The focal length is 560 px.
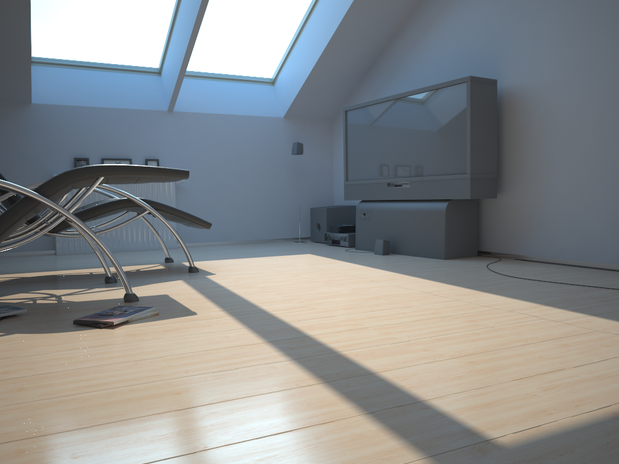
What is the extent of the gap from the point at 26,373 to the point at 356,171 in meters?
4.25

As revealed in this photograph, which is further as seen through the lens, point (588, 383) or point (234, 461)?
point (588, 383)

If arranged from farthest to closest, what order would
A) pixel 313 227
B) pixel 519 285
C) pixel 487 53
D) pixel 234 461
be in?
pixel 313 227
pixel 487 53
pixel 519 285
pixel 234 461

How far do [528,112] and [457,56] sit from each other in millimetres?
1006

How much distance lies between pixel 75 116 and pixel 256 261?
8.50ft

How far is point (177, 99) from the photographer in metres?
6.22

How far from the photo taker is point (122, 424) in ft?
4.27

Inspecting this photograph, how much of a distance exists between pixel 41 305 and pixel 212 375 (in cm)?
160

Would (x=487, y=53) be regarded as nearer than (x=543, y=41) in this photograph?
No

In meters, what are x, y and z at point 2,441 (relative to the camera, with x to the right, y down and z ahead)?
(-0.67, 0.46, 1.22)

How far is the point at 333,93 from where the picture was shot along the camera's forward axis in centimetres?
651

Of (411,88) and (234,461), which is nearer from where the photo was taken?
(234,461)

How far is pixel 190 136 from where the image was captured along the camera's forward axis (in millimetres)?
6216

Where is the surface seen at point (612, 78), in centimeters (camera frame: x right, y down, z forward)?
(201, -102, 370)

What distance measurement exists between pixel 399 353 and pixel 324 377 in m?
0.35

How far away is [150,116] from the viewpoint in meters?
6.01

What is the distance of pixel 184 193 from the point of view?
20.4ft

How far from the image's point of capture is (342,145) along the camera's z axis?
6844mm

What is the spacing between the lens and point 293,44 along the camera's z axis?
637cm

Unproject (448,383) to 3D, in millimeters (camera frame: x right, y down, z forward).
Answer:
(385, 420, 1543)

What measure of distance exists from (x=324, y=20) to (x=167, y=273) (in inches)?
128

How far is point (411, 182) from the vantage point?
4903mm

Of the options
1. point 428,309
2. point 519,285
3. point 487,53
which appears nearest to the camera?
point 428,309
